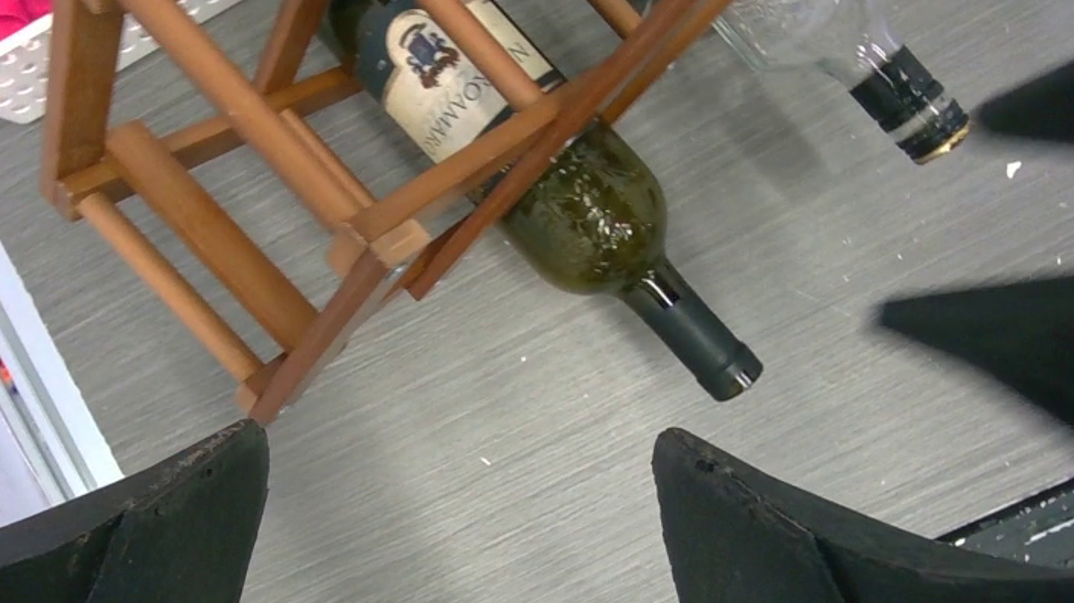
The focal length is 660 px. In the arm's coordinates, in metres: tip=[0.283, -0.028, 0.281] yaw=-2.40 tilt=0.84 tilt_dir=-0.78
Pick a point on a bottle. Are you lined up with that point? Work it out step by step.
Bottle: pixel (584, 224)
Going straight down, the gripper lands at: (486, 367)
Offset right in the image ≈ 0.048 m
Offset up in the image ≈ 0.071 m
Image right, in the arm's axes = (cos(yaw), sin(yaw)) = (cos(-2.40), sin(-2.40)) = (-0.737, -0.675)
Image up, in the arm's axes = (-sin(yaw), cos(yaw)) = (0.675, -0.737)
Move = offset right × image right + offset up × image up = 0.048 × (-0.737, -0.675) + 0.071 × (0.675, -0.737) = (0.013, -0.085) m
New position = tip + move = (0.283, -0.028) + (0.013, -0.085) = (0.296, -0.113) m
Length of the move = √(0.013² + (-0.085)²) = 0.086 m
Lined up (within 0.02 m)? 0.086 ≥ 0.02, so no
